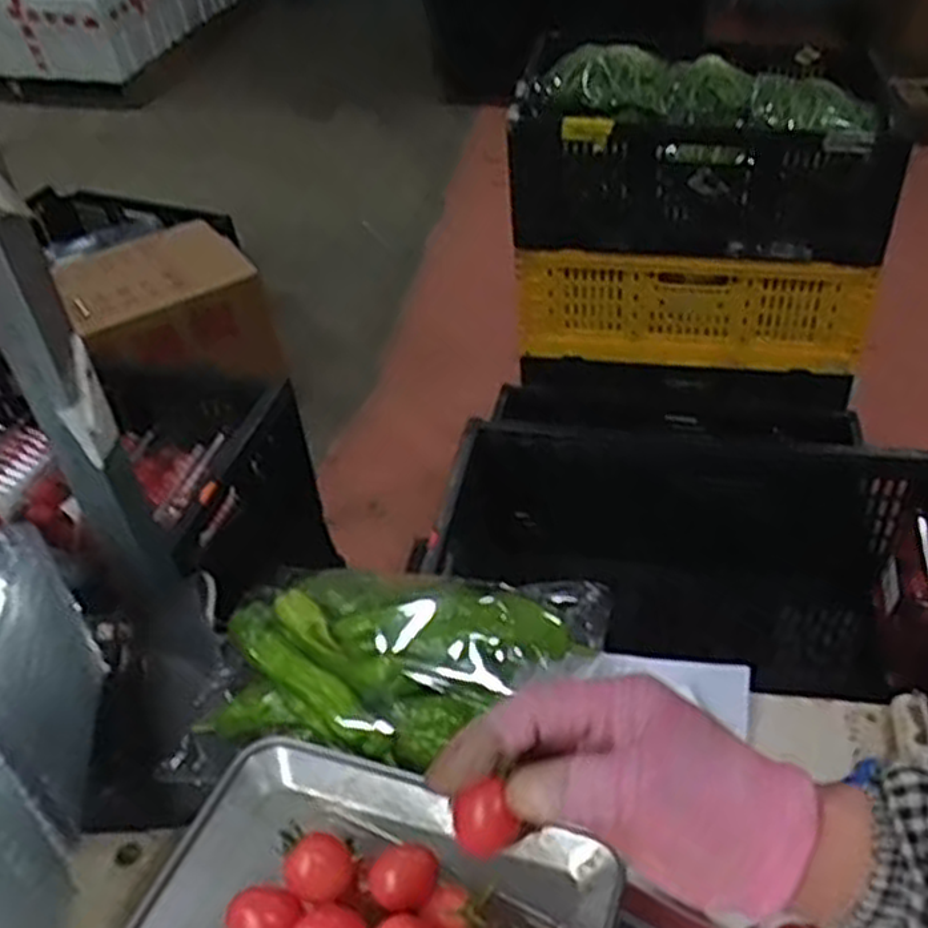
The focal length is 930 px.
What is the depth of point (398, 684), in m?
0.623
